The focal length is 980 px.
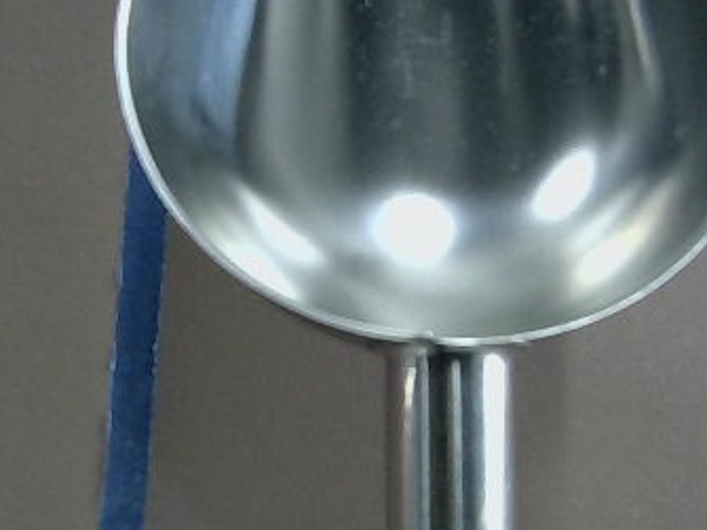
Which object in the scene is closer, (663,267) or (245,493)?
(663,267)

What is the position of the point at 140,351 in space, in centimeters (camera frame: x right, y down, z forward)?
(-4.7, 1.9, 21.7)

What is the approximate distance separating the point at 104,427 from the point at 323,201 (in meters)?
0.095

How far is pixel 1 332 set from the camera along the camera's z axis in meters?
0.217

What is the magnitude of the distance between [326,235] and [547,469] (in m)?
0.098

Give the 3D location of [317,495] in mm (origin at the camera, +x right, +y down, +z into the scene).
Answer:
(-8, 51, 214)

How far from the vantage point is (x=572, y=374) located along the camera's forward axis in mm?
218

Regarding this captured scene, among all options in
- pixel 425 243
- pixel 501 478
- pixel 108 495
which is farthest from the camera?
pixel 108 495

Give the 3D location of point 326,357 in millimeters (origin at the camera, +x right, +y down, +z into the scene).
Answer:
(-6, 21, 218)

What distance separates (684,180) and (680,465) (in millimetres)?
95

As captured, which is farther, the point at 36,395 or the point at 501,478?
the point at 36,395

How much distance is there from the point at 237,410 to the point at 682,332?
10.2 centimetres

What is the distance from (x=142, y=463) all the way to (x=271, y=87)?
10.0cm

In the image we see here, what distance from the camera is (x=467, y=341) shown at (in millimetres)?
122

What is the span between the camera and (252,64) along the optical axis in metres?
0.152

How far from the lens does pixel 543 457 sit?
0.216 m

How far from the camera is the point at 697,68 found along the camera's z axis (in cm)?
15.0

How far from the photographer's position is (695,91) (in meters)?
0.149

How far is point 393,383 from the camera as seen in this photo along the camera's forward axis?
12.4 centimetres

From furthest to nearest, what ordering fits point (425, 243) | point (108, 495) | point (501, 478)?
point (108, 495), point (425, 243), point (501, 478)

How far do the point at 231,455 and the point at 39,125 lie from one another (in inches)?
3.38

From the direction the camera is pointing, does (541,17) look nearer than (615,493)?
Yes

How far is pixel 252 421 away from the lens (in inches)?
8.48
